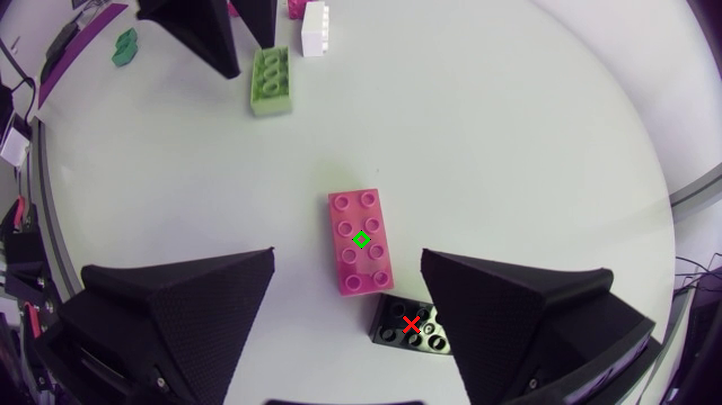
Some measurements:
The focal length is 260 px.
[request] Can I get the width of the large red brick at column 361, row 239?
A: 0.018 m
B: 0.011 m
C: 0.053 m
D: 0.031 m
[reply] D: 0.031 m
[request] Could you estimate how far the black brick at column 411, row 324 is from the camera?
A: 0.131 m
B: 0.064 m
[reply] A: 0.131 m
